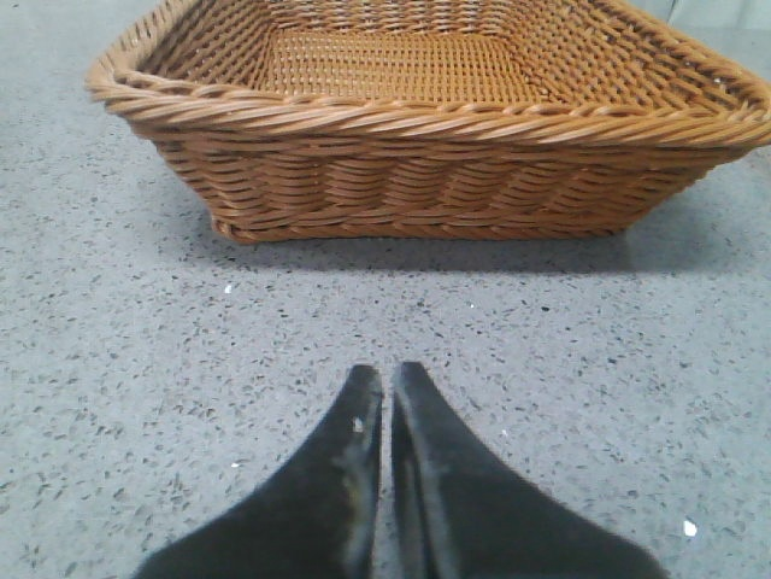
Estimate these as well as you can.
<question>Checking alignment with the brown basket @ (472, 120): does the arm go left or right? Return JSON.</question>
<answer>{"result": "right"}</answer>
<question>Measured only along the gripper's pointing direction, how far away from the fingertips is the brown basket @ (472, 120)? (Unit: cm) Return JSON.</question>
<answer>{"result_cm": 8.9}</answer>
